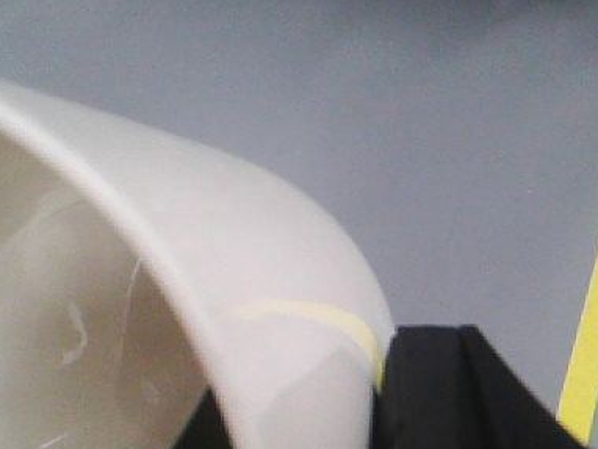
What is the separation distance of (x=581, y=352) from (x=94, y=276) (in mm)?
1197

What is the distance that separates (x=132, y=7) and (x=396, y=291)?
111.7 cm

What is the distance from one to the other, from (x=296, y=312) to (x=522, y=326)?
1239mm

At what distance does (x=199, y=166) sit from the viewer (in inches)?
4.69

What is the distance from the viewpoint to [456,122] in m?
1.610

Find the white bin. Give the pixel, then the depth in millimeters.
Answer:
(88,294), 169 millimeters

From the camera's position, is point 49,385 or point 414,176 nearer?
point 49,385

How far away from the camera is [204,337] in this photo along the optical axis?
0.081 m

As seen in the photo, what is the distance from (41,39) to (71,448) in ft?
6.289

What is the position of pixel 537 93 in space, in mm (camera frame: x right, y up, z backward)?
(523, 289, -1655)

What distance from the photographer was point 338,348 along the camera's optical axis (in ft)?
0.346

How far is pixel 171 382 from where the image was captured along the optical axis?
167mm

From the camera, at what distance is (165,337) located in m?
0.167

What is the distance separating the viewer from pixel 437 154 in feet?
5.101

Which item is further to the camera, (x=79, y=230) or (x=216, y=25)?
(x=216, y=25)

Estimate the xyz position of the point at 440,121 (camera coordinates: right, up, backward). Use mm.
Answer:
(300, 221, -1617)

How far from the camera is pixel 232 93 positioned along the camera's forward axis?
5.678ft

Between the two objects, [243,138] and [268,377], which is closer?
[268,377]
